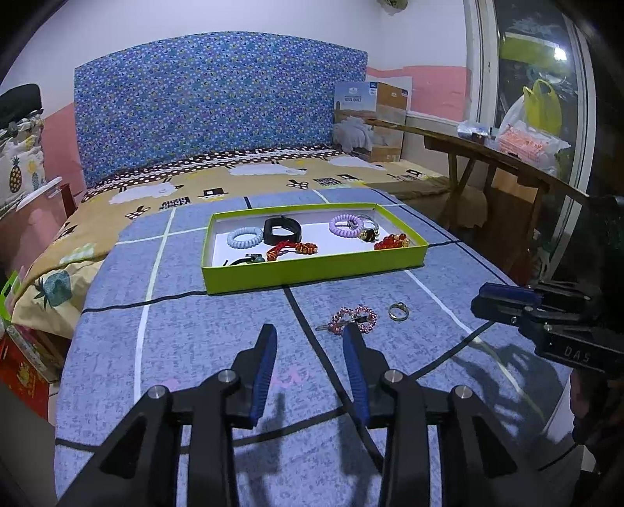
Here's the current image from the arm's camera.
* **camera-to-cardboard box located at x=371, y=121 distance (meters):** 0.643
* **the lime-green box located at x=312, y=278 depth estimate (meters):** 0.263
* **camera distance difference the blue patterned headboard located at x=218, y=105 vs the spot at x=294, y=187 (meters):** 0.295
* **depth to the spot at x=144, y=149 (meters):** 1.017
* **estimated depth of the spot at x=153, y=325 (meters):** 0.195
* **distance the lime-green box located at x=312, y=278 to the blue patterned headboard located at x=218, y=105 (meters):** 1.370
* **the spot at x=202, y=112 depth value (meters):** 1.072
